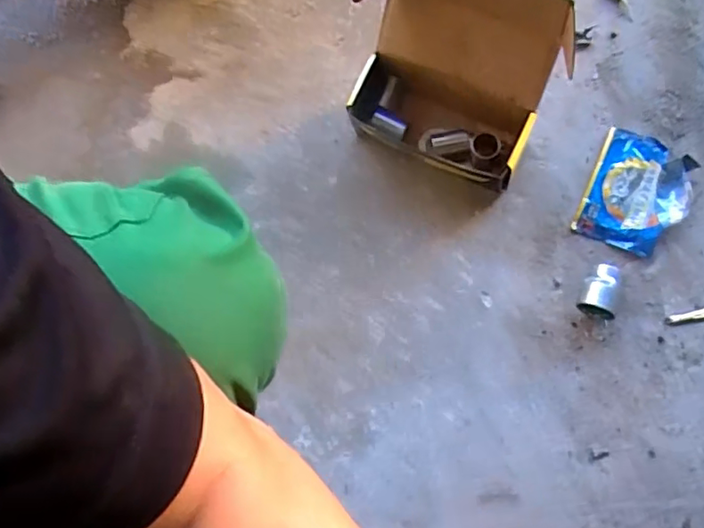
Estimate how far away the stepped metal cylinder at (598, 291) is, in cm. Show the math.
Endpoints: (607, 263), (593, 315)
Actual span: about 5.3 cm
Span in pixels = sqrt((607 - 593)^2 + (315 - 263)^2) = 54 px
Focal length: about 570 px
Depth = focal length * actual span / span in pixels = 570 * 5.3 / 54 = 55.9 cm
